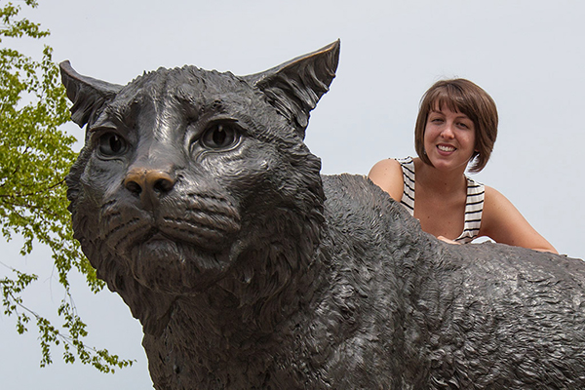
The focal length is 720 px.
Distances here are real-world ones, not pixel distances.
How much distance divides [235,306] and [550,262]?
4.50 feet

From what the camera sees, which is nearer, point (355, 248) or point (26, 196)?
point (355, 248)

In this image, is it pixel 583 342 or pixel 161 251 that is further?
pixel 583 342

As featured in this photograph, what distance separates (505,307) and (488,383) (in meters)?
0.29

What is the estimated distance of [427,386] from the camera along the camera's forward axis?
2488 millimetres

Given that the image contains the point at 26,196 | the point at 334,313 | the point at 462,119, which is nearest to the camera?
the point at 334,313

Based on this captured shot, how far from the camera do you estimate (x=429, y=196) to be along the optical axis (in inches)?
162

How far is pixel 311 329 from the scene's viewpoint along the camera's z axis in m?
2.27

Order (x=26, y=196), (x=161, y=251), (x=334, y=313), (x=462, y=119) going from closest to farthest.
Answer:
(x=161, y=251) → (x=334, y=313) → (x=462, y=119) → (x=26, y=196)

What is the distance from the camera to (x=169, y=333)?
247cm

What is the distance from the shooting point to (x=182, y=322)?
236 cm

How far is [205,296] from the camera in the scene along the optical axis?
7.25 ft

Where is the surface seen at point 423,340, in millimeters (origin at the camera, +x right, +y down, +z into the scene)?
(452, 502, 2465)

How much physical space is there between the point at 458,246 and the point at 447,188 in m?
1.31

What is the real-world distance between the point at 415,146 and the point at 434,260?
160cm

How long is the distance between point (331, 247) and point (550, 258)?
1081 mm

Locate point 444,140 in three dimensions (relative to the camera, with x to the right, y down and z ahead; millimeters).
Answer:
(812, -290, 3834)

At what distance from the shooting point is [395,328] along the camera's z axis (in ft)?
7.76

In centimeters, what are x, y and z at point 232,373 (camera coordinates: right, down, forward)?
(-20, 59, 234)

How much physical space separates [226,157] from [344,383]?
80 centimetres

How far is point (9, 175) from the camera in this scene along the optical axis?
8.22 m

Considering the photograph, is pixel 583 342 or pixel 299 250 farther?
pixel 583 342

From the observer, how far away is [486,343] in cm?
256
